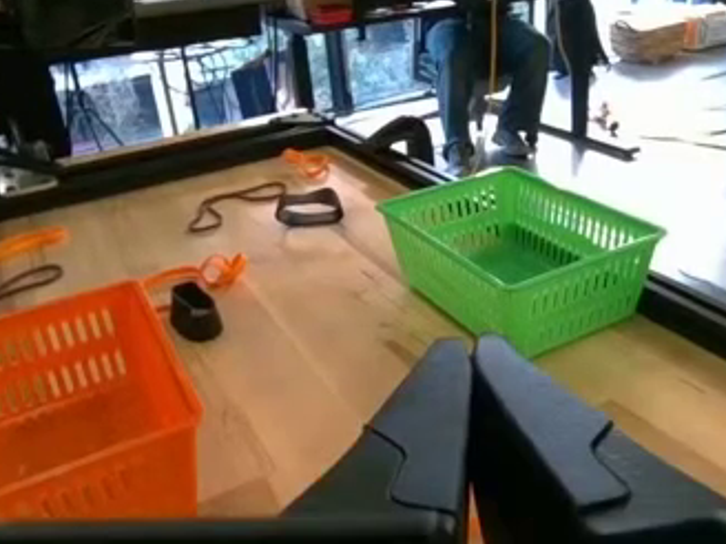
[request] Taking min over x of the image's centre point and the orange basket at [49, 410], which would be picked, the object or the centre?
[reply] The object
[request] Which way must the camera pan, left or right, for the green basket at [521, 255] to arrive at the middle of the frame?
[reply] Right
